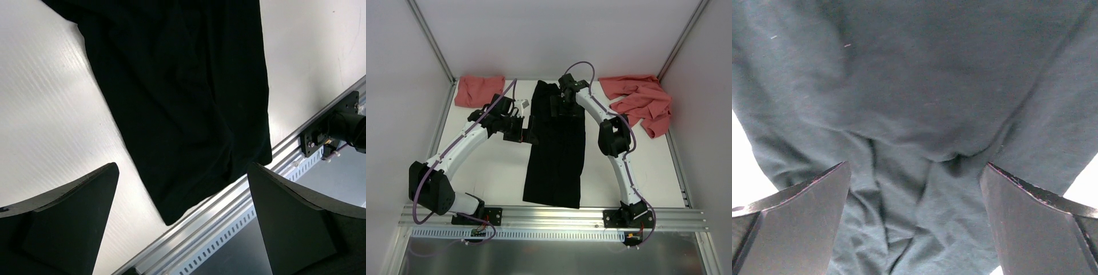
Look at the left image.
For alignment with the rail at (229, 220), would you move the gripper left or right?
right
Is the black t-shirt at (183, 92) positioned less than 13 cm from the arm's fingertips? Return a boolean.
false
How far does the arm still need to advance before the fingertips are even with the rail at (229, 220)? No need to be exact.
3 in
